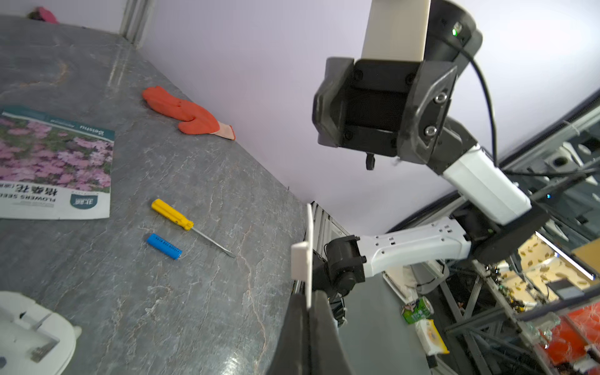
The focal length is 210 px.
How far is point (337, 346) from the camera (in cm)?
6.5
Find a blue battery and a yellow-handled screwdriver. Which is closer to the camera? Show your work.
Blue battery: at (155, 241), depth ≈ 30.5 cm
Yellow-handled screwdriver: at (161, 207), depth ≈ 33.8 cm
Compare the depths: 30.5 < 33.8
Closer: blue battery
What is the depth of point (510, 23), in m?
0.485
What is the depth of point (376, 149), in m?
0.157
